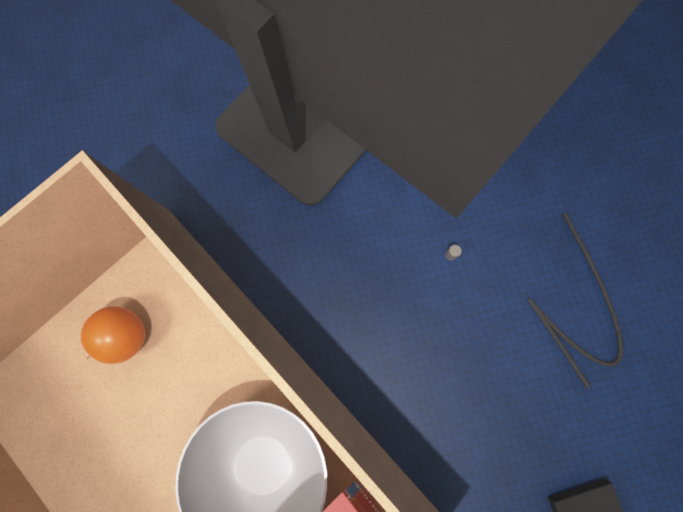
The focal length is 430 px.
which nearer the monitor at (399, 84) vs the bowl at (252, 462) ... monitor
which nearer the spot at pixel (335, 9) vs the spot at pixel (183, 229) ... spot at pixel (335, 9)
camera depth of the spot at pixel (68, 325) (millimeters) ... 639
